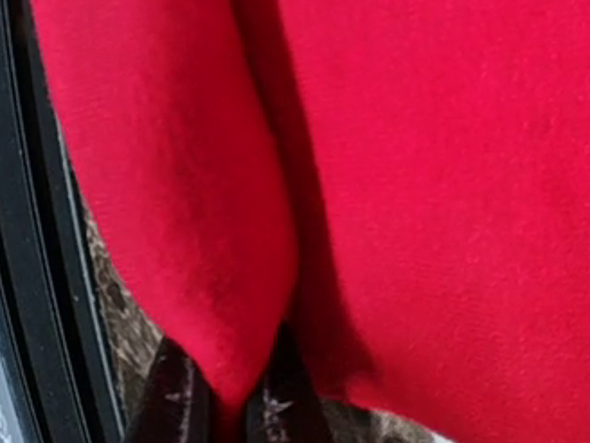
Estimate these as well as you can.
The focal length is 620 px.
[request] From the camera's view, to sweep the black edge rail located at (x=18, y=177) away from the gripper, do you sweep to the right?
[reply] No
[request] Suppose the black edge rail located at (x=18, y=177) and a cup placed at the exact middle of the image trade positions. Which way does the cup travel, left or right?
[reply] Left
